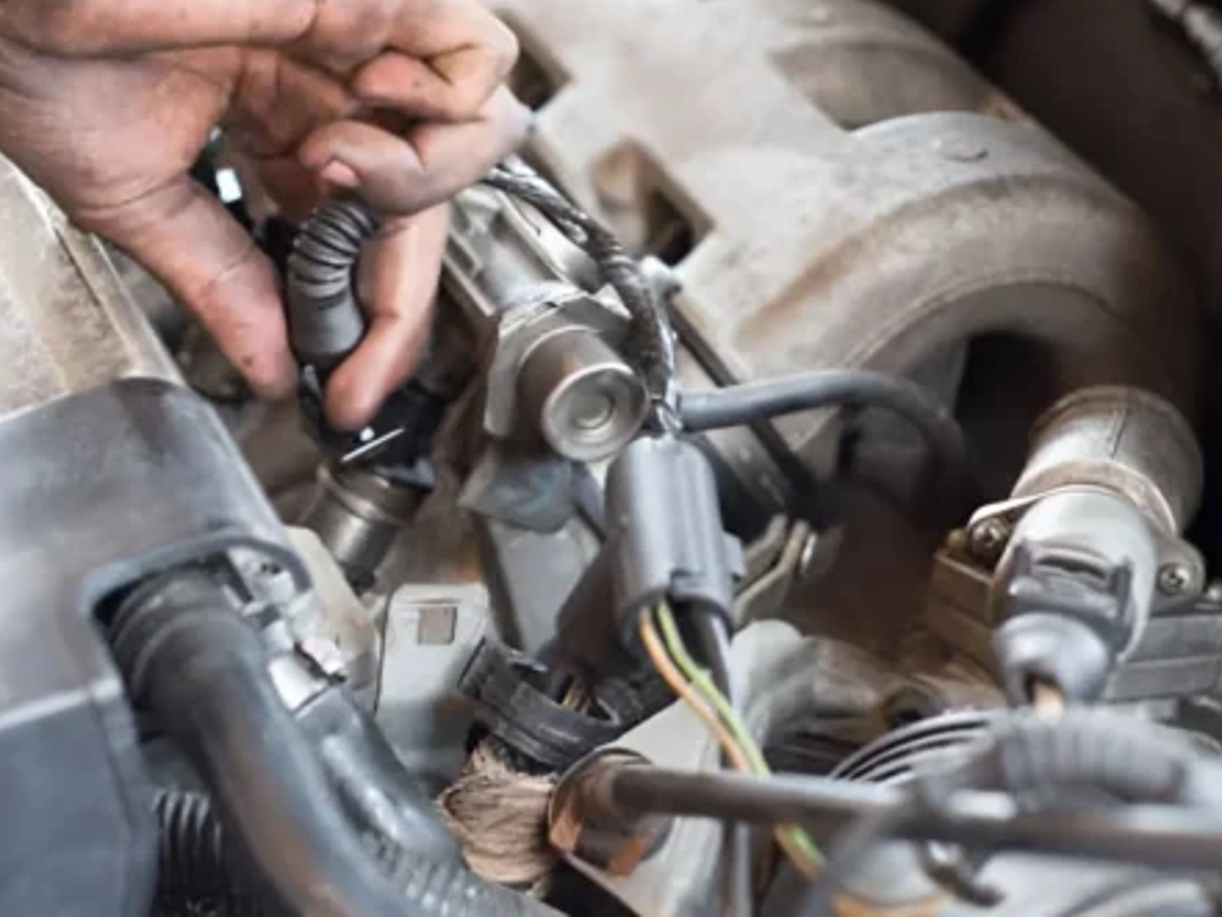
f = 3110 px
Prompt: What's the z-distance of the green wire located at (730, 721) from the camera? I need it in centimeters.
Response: 61.9cm

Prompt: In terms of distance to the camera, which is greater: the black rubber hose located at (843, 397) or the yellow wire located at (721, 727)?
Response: The black rubber hose

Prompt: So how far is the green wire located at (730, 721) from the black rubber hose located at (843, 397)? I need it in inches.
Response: 6.9in

